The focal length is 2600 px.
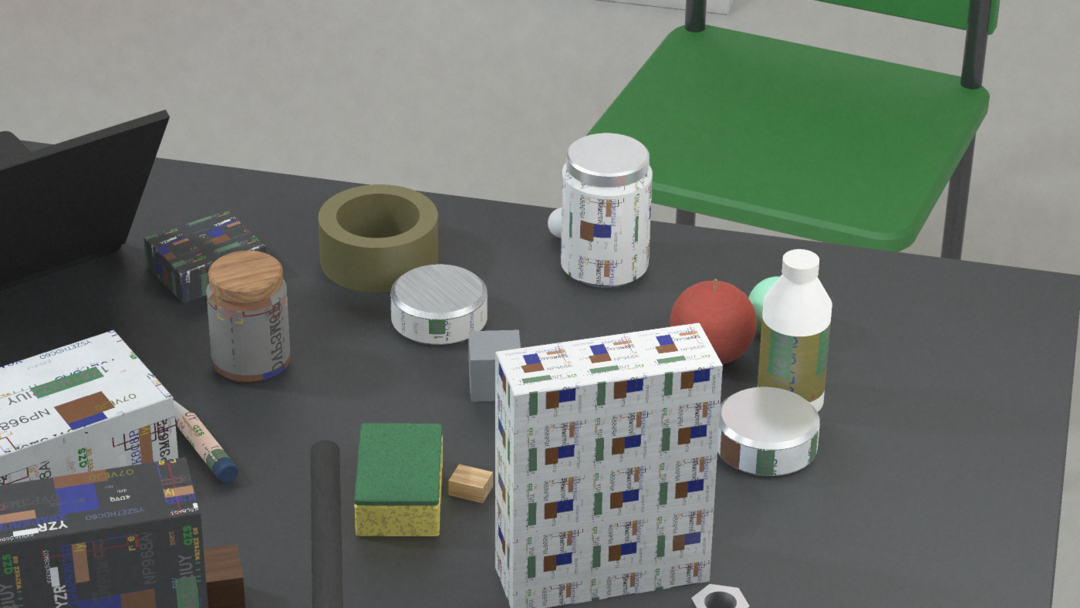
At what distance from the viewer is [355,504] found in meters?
2.04

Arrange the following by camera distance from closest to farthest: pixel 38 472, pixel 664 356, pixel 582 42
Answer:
1. pixel 664 356
2. pixel 38 472
3. pixel 582 42

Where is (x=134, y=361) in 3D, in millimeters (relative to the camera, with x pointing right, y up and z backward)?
(-332, -47, -2131)

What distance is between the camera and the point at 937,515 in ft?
6.85

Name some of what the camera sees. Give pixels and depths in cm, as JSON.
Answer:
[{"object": "box", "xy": [605, 465], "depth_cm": 192.5}, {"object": "bottle", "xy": [796, 330], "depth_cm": 214.3}]

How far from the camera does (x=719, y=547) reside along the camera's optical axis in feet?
6.73

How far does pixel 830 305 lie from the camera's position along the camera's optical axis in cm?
215.6

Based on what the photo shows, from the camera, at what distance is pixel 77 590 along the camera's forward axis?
1778 millimetres

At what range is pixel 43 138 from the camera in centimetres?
413.2

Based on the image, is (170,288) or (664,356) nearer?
(664,356)

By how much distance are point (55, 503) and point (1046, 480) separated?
823 millimetres

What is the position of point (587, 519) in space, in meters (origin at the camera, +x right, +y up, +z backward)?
(0.036, -0.161, -1.950)

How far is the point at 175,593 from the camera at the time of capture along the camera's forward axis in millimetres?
1802

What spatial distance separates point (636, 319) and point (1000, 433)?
0.34 m

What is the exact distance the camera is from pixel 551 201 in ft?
13.09

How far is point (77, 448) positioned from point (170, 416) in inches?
3.19

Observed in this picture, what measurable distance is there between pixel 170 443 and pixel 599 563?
38.1 centimetres

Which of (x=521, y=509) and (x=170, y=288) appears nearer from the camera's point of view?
(x=521, y=509)
